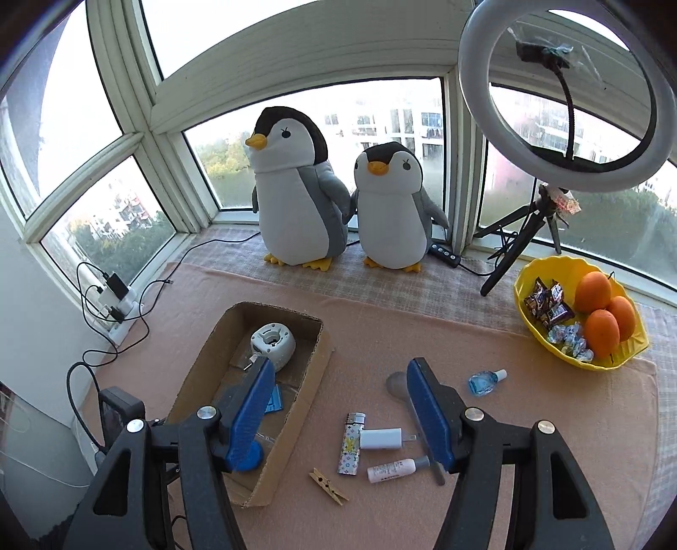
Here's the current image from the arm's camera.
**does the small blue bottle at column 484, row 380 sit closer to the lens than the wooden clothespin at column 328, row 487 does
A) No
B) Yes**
A

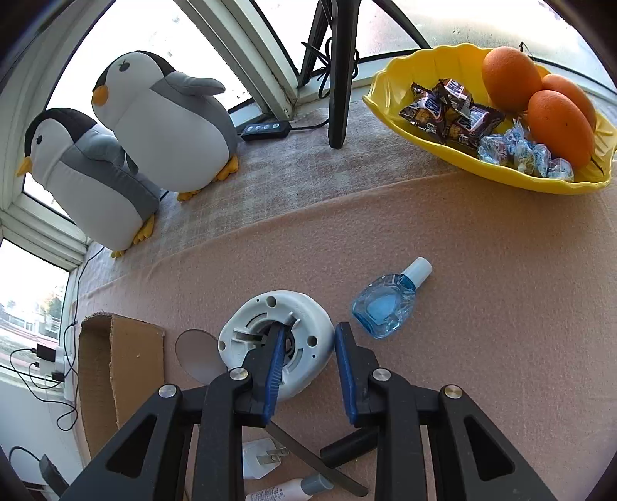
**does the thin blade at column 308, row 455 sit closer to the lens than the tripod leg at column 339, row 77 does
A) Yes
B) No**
A

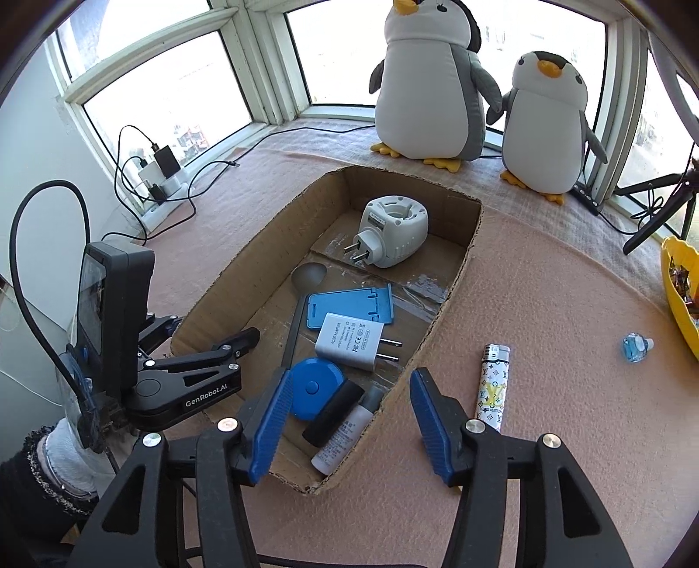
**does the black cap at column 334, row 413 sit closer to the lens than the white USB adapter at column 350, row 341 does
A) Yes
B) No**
A

